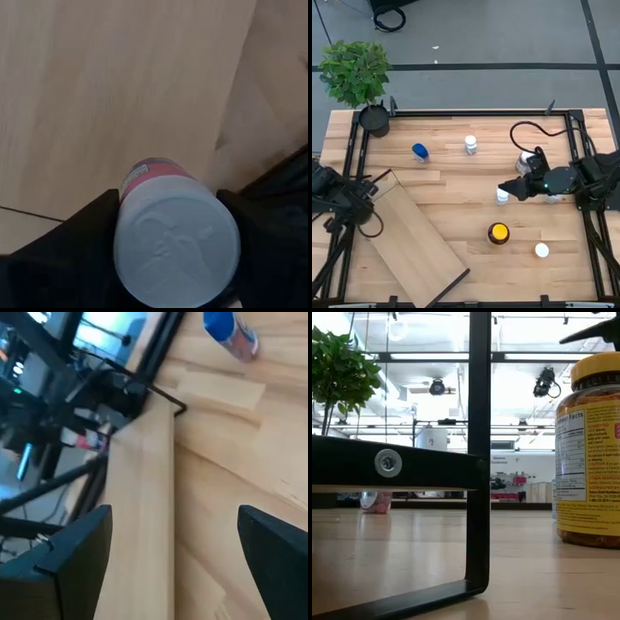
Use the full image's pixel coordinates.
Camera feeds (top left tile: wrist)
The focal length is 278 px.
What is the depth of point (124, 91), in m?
0.18
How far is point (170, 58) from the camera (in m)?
0.18
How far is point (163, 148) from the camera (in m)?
0.19
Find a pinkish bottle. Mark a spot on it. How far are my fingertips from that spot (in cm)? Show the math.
Where the fingertips would meet: pixel (171, 204), depth ≈ 11.0 cm
Pinkish bottle: pixel (176, 233), depth ≈ 8.1 cm
Ahead = object depth - fingertip depth = 8.1 - 11.0 = -2.9 cm
Right of the fingertips ≈ -0.1 cm
Down from the fingertips ≈ 0.3 cm
Total distance = √(ahead² + right² + down²) = √((-2.9)² + (-0.1)² + 0.3²) = 2.9 cm
